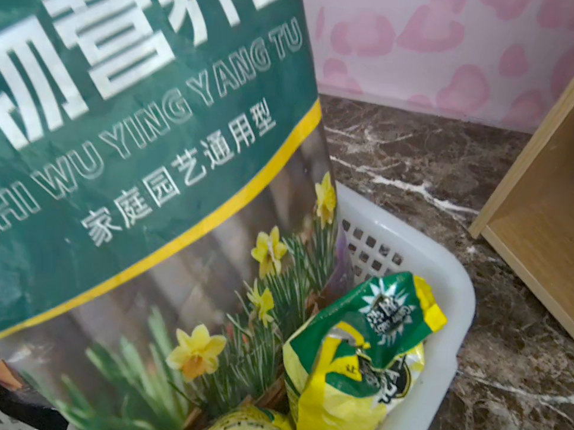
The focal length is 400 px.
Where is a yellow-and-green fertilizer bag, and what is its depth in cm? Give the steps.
Location: (354, 355)
Opposite edges: (294, 423), (428, 285)
Size in pixels = sqrt((428 - 294)^2 + (423 - 285)^2) = 192 px
True size: about 8.7 cm
Distance from the camera = focal length * true size / size in pixels = 400 * 8.7 / 192 = 18.1 cm
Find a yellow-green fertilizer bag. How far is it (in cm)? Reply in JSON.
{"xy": [25, 91], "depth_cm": 13.2}
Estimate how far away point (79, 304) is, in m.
0.144
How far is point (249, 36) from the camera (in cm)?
15.9
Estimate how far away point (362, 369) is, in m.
0.180
